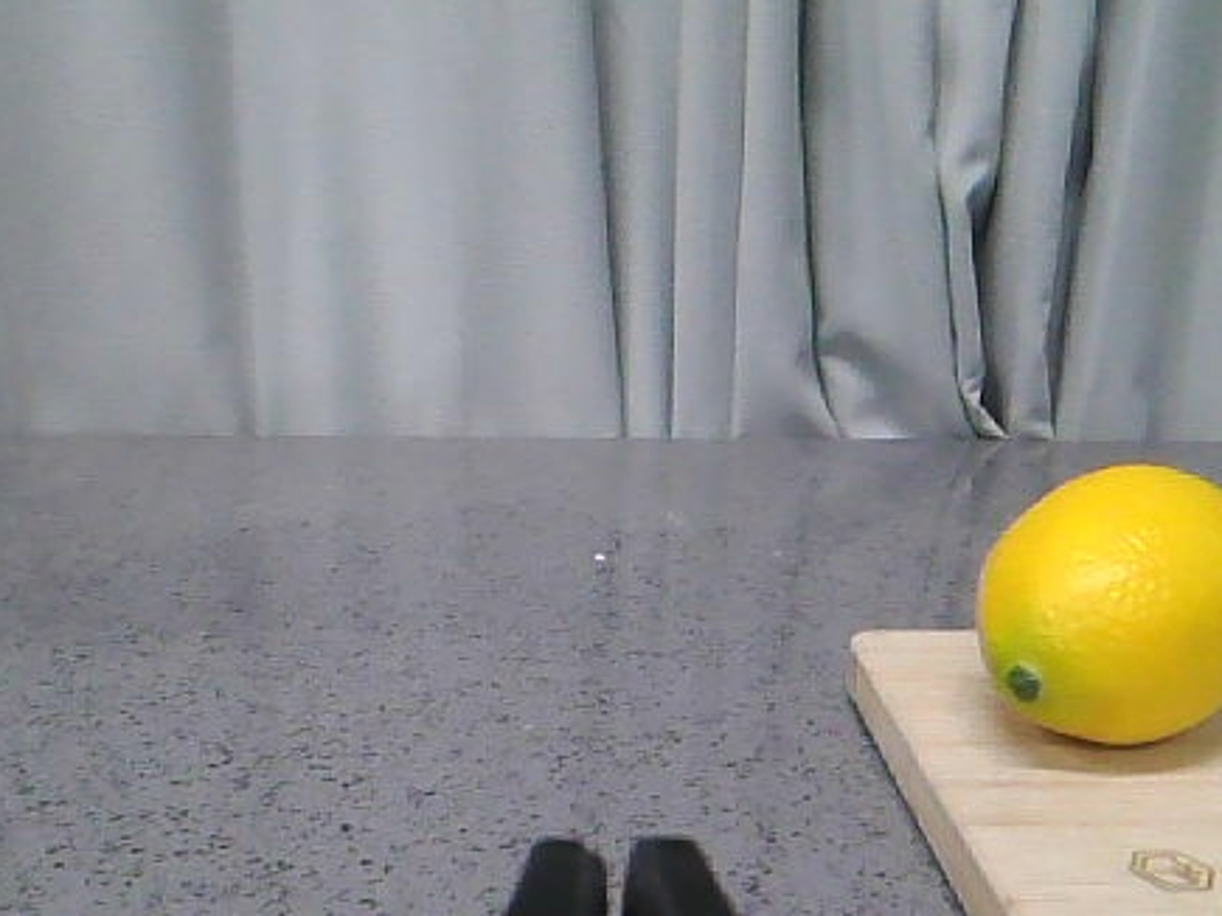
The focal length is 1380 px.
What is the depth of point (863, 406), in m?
0.76
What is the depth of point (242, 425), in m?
0.74
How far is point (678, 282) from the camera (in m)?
0.72
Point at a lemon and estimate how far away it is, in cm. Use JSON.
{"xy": [1130, 588], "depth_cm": 32.8}
